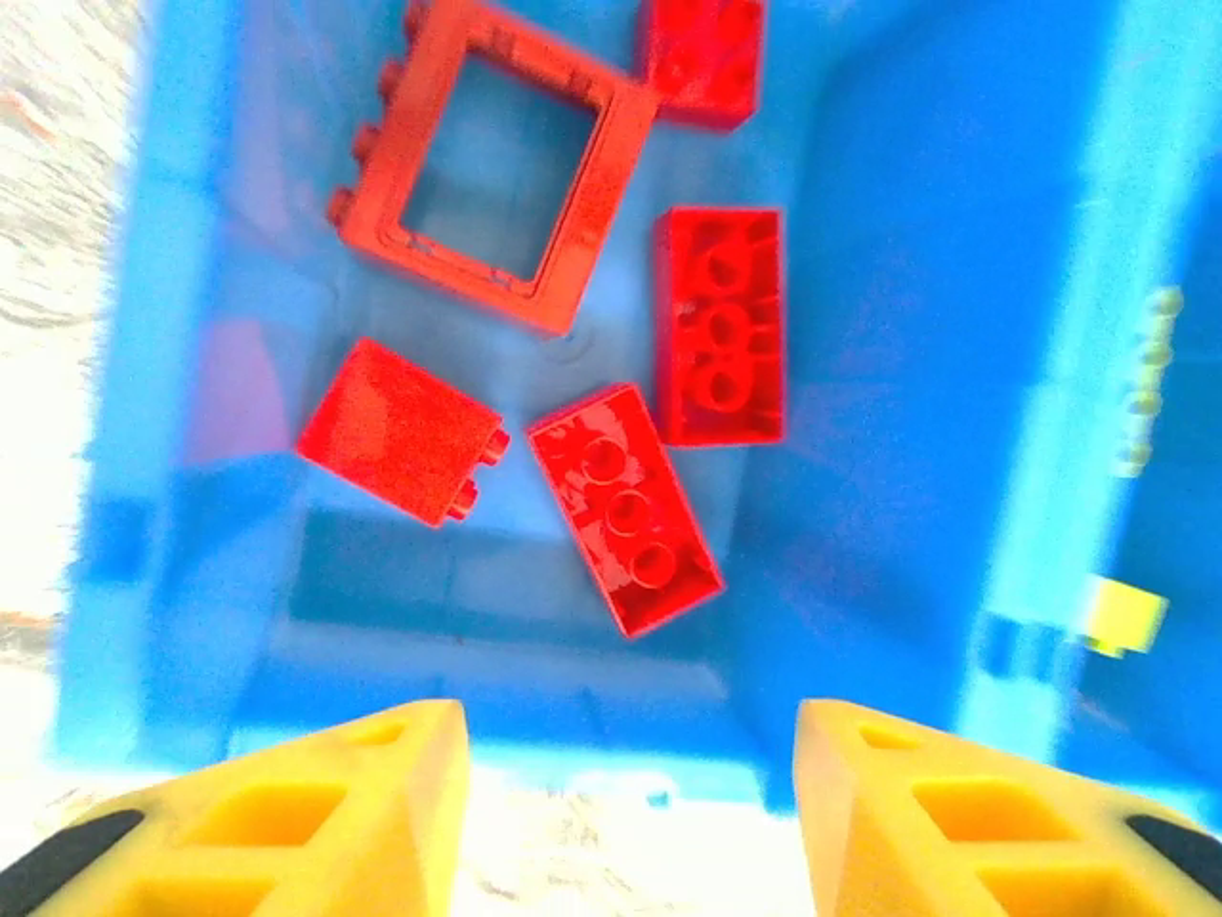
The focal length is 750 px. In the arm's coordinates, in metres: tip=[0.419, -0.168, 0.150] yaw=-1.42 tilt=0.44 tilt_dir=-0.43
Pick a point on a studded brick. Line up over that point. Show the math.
Studded brick: at (625, 505)
Going straight down, the gripper lands at: (517, 544)
Error right in the picture ≈ 0.027 m
Error up in the picture ≈ 0.014 m
Picture right, in the arm's axes = (cos(yaw), sin(yaw)) = (cos(-1.42), sin(-1.42)) = (0.150, -0.989)
Picture up, in the arm's axes = (-sin(yaw), cos(yaw)) = (0.989, 0.150)
Move = error right * picture right + error up * picture up = 0.027 * (0.150, -0.989) + 0.014 * (0.989, 0.150) = (0.018, -0.025) m
Target = tip + move = (0.419, -0.168) + (0.018, -0.025) = (0.437, -0.193) m
Length of the move = sqrt(0.018^2 + (-0.025)^2) = 0.031 m
Already lined up (within 0.02 m)? 0.031 >= 0.02, so no
